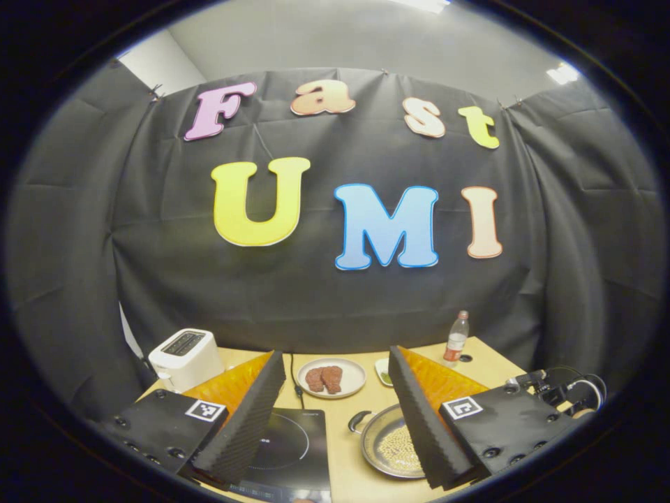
Looking at this photo, is the spot at <510, 276> farther from the camera than the spot at <427, 386>? Reply YES or NO.
YES

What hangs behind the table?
A black curtain

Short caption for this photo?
Robot gripper facing a cooking table

The white toaster at <185, 356> — depth in cm? Digits only.
43.0

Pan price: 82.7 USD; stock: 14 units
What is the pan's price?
82.7 USD

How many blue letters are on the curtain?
There is one blue letter.

What distance is there between the white toaster at <185, 356> and the spot at <510, 276> in cm? Digits only.
126.2

